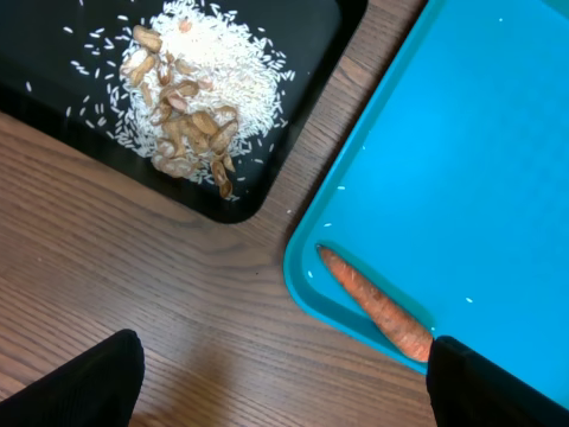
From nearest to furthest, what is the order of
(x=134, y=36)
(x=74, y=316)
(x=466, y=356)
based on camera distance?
(x=466, y=356), (x=134, y=36), (x=74, y=316)

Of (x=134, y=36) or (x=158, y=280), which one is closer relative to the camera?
(x=134, y=36)

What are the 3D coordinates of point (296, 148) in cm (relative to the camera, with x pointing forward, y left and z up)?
(29.4, -1.0, 4.9)

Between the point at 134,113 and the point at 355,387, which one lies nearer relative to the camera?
the point at 134,113

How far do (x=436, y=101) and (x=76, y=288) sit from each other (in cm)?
31.8

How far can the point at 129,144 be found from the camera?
0.286 meters

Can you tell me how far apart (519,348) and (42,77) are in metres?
0.437

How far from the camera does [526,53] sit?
0.924 feet

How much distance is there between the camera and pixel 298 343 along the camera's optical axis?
32.5cm

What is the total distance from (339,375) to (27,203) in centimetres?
28.9

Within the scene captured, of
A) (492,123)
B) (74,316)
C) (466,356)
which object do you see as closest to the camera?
(466,356)

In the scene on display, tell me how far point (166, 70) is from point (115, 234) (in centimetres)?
13.1

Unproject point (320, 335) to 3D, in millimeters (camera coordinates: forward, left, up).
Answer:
(324, -31, -102)

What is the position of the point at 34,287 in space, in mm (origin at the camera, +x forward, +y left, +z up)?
(309, 201, -60)

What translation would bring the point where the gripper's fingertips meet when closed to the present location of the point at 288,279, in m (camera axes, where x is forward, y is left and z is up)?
(0.202, -0.004, -0.017)

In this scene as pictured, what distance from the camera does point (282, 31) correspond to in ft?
0.903

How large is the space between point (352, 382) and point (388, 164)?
0.623ft

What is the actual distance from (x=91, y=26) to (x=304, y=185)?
189mm

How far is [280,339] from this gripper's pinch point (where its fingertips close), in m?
0.240

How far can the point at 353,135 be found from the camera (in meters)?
0.276

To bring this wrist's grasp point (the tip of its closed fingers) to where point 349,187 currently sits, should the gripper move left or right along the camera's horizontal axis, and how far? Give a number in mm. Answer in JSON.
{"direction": "right", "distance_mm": 50}

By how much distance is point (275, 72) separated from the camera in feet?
0.916

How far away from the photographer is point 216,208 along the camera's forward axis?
0.293m

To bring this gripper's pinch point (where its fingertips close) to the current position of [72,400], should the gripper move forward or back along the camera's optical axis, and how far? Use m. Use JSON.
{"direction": "back", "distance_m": 0.029}

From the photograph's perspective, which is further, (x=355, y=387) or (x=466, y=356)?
(x=355, y=387)

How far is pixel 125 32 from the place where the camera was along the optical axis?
271mm

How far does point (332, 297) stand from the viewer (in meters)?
0.314
